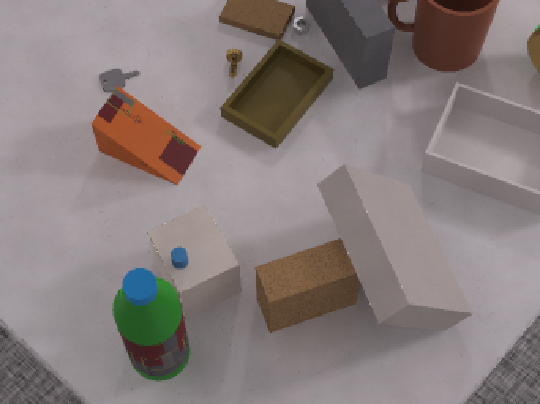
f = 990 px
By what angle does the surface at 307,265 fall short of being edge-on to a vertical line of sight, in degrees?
90

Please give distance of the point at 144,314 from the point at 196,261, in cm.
12.4

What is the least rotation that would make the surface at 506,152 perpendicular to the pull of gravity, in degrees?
0

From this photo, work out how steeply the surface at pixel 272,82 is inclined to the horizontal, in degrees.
0

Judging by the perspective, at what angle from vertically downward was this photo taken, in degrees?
28

